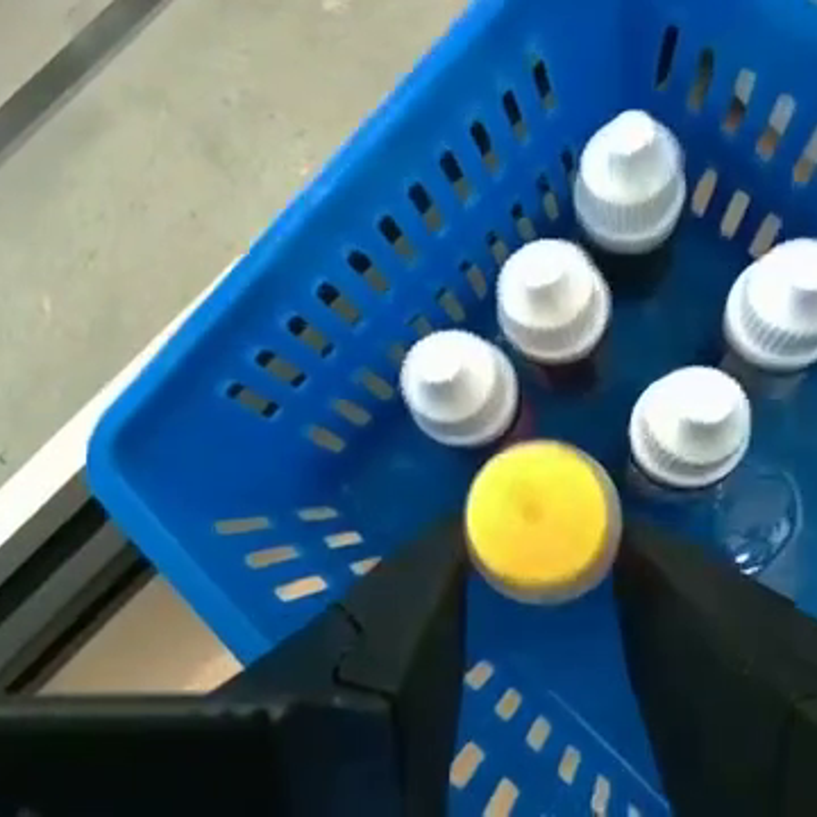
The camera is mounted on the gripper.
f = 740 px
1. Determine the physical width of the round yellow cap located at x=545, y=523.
Approx. 18 millimetres
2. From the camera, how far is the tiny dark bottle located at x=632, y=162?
Approx. 108 millimetres
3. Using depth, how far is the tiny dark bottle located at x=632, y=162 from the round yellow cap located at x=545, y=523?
Approx. 58 millimetres
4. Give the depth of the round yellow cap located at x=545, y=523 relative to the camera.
Approx. 82 millimetres
